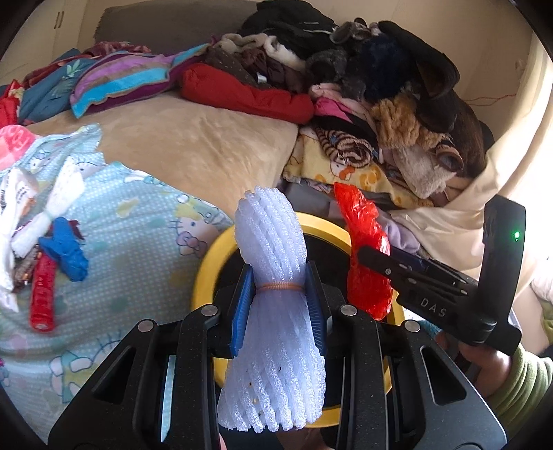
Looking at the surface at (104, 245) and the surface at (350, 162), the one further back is the surface at (350, 162).
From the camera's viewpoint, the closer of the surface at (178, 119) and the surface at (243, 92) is the surface at (178, 119).
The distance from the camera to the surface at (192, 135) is 45 centimetres.
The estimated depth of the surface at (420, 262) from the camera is 19 centimetres.
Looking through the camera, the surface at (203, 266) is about 19 centimetres away.
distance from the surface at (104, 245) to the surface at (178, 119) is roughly 43 centimetres
